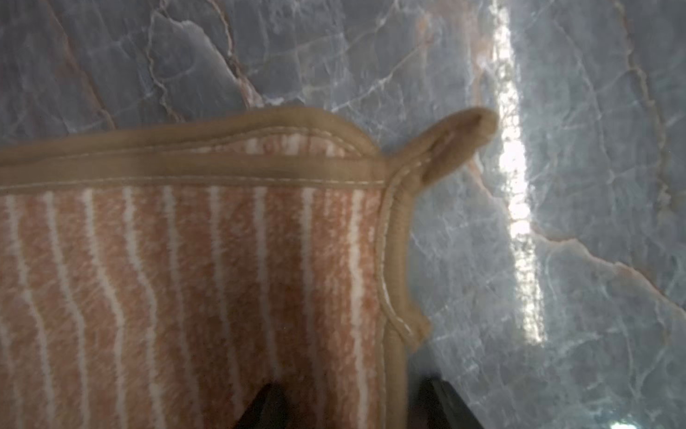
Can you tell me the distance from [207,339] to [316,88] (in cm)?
7.8

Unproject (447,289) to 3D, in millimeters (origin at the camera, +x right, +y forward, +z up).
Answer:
(31, 91, -21)

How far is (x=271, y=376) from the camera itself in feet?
0.304

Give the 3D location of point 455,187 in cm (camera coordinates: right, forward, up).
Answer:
(3.2, 8.8, 0.7)

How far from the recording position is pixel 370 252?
0.288 ft

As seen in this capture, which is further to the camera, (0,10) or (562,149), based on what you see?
(0,10)

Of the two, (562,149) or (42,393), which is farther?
(42,393)

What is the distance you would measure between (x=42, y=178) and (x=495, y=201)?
0.137m

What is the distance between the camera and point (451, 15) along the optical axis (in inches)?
3.32

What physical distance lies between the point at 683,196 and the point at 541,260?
39 millimetres

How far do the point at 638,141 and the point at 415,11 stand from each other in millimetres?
68

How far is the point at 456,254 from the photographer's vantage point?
9.0 centimetres

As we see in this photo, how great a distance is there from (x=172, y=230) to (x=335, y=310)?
0.054 metres

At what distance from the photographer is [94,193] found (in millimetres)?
99

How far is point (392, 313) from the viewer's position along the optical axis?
8.9 cm

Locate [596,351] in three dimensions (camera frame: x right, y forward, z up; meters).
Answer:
(0.073, 0.086, -0.037)

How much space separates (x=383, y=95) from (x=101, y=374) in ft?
0.392

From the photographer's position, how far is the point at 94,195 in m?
0.099

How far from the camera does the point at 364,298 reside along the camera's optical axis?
0.088 meters

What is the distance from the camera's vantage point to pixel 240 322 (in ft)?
0.309
